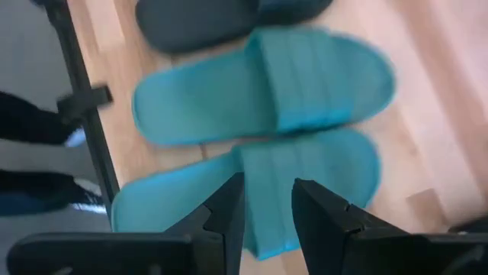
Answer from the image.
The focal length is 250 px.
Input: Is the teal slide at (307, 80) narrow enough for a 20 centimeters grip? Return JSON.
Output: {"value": true}
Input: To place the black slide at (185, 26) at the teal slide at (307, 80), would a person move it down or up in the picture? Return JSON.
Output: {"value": "down"}
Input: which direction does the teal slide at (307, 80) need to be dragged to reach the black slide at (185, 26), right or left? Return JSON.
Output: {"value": "left"}
